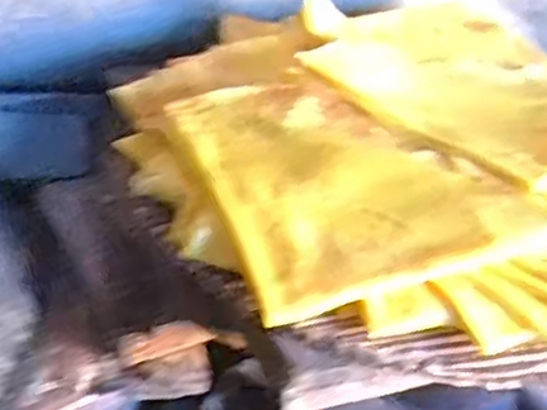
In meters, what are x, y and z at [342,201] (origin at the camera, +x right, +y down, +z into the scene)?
(0.052, -0.002, 0.635)

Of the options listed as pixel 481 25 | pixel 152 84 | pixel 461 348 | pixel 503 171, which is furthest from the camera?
pixel 481 25

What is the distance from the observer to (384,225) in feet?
2.03

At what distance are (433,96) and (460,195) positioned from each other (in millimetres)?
200

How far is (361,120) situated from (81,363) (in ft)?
1.01

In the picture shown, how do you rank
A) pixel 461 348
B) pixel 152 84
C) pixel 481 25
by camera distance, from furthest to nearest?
1. pixel 481 25
2. pixel 152 84
3. pixel 461 348

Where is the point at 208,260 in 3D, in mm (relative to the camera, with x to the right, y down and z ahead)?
(-46, 39, 596)

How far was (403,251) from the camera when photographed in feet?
1.97

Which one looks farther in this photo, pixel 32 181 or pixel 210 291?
pixel 32 181

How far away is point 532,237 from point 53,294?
0.39 meters

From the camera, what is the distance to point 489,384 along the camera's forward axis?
0.57 metres

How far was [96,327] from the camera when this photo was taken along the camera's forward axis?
698mm

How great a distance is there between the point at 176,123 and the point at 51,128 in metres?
0.19

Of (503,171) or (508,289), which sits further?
(503,171)

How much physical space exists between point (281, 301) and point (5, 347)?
23.4 cm

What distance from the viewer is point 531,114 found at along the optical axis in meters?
0.81

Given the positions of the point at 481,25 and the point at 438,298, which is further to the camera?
the point at 481,25

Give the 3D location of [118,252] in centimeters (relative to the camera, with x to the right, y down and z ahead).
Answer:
(-13.9, 4.3, 74.9)

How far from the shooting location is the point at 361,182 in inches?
25.66

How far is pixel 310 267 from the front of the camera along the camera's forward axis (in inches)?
23.08

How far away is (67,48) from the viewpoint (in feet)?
3.00

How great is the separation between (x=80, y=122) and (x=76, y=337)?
0.819 feet

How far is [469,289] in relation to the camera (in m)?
0.60
